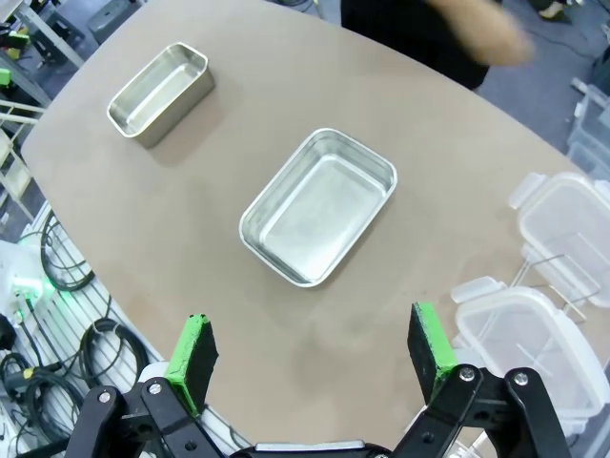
Which of these two is further from the camera: the spot at pixel (10,230), the spot at pixel (441,411)? Answer in a sentence. The spot at pixel (10,230) is further away.
what's the real distance the spot at pixel (558,85) to the spot at pixel (257,288)
Tell me briefly. Estimated: 1.883 m.
Okay, the spot at pixel (257,288) versus the spot at pixel (62,120): which one's closer to the camera? Answer in a sentence. I'd say the spot at pixel (257,288).
Which is farther away in this picture, the spot at pixel (150,195) or the spot at pixel (558,85)? Answer in a sentence. The spot at pixel (558,85), it's more distant.
From the camera, how far is the spot at pixel (122,340)? Answer in a sentence. The spot at pixel (122,340) sits about 0.610 m away.
